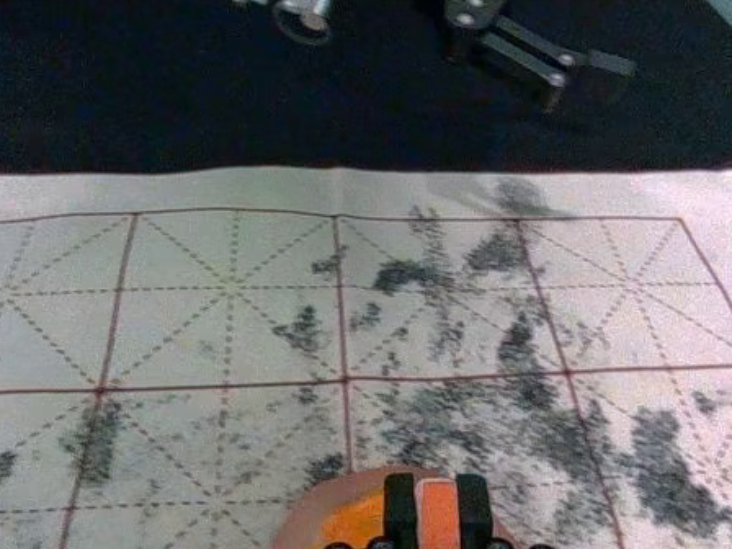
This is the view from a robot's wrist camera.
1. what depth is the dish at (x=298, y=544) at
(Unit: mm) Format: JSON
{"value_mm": 212}
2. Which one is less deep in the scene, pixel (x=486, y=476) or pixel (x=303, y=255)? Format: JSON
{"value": "pixel (x=486, y=476)"}
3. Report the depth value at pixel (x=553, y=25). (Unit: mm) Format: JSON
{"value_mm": 502}
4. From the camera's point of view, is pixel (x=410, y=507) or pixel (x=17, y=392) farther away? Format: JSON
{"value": "pixel (x=17, y=392)"}
